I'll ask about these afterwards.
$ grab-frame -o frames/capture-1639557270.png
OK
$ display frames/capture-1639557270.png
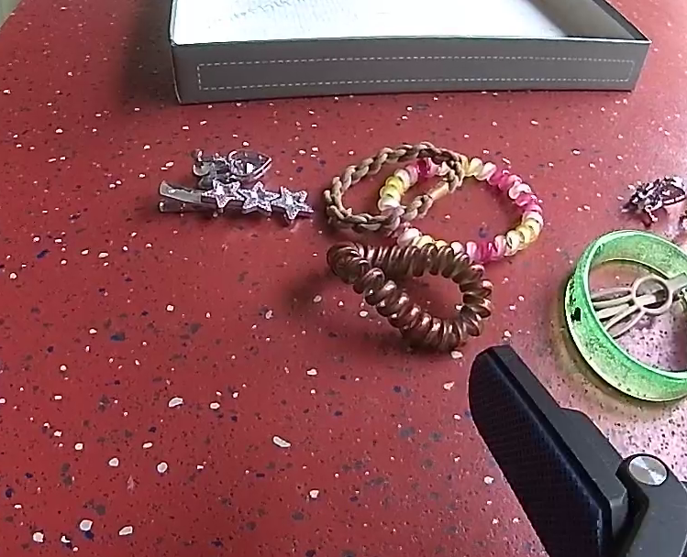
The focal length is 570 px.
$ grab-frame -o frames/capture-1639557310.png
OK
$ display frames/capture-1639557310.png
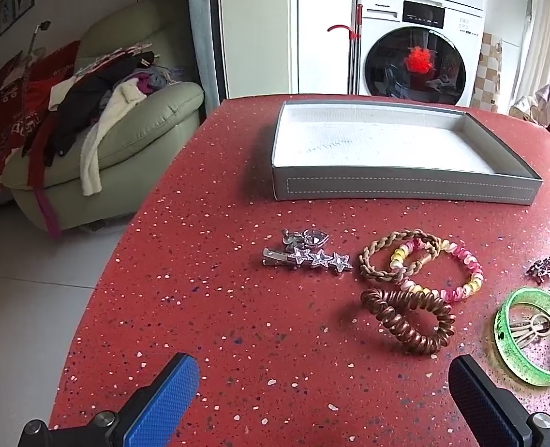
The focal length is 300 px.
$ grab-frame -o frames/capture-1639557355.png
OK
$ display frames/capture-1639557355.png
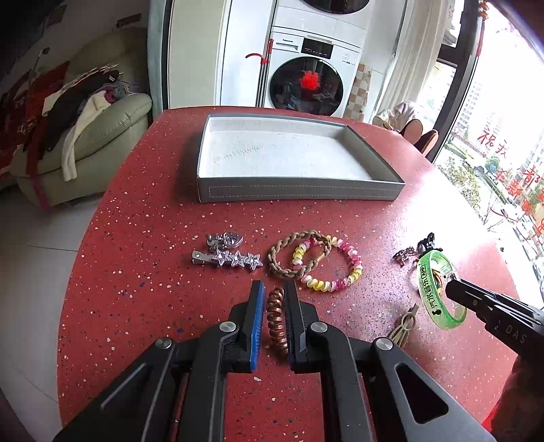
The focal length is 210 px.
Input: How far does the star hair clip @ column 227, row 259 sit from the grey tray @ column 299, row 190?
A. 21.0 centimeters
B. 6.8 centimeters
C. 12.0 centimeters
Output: C
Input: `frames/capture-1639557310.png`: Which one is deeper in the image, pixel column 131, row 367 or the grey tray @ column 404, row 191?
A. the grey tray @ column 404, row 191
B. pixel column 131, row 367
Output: A
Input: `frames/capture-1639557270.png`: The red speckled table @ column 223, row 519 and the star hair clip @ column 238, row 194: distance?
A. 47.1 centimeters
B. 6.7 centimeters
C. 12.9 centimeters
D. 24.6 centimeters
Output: C
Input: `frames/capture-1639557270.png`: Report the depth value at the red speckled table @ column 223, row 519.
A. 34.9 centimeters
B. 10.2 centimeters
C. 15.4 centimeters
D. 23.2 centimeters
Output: C
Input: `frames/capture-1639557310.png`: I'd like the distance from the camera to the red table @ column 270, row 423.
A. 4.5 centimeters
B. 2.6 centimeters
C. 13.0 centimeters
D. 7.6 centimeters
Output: C
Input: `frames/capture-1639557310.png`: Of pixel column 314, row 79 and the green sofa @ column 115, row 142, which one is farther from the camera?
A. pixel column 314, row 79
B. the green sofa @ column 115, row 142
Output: A
